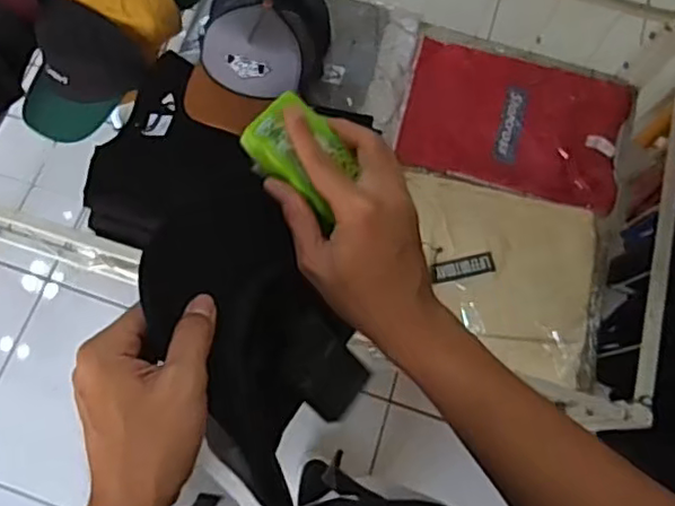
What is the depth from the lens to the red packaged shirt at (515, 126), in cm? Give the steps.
Edge pixels: (406, 97), (616, 150)
True size parallel to the image plane: about 36.4 cm
Size in pixels = sqrt((616 - 406)^2 + (150 - 97)^2) = 217 px
Focal length: about 660 px
Depth = focal length * true size / size in pixels = 660 * 36.4 / 217 = 110.7 cm
